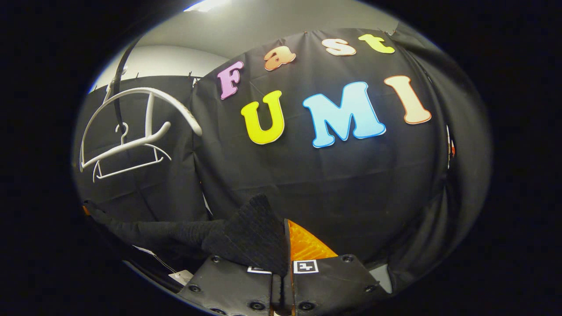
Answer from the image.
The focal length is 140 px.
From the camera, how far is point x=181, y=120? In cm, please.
roughly 105.1 centimetres
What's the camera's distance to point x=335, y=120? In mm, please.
roughly 580 millimetres
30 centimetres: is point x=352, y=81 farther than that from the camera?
yes
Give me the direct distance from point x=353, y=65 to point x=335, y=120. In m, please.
roughly 0.393 metres
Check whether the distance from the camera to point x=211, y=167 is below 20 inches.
no
